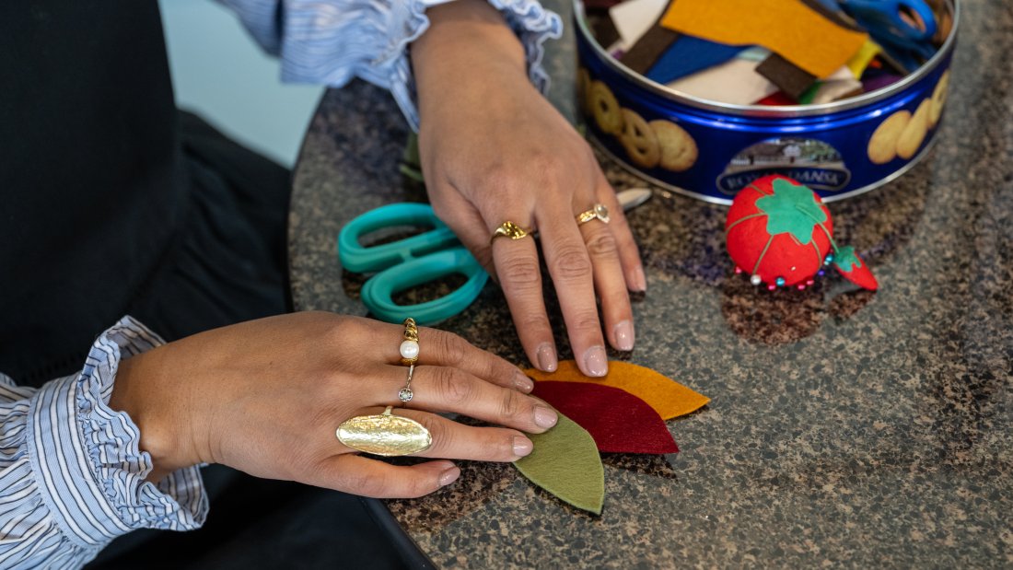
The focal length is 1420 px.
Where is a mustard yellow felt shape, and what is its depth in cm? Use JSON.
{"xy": [634, 385], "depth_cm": 58.8}
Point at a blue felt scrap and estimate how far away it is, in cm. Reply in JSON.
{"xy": [690, 58], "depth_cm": 65.2}
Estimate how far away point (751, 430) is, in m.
0.57
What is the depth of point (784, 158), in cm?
63.4
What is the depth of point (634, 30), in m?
0.68
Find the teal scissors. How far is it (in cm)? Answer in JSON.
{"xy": [419, 261], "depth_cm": 63.4}
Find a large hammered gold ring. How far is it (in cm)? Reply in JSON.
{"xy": [384, 435], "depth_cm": 55.9}
